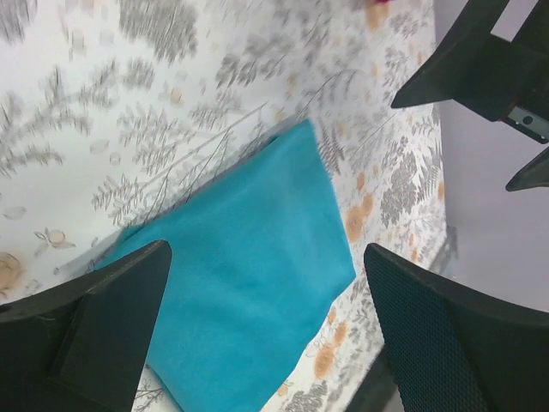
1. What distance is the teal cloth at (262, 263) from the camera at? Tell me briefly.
About 10.7 in.
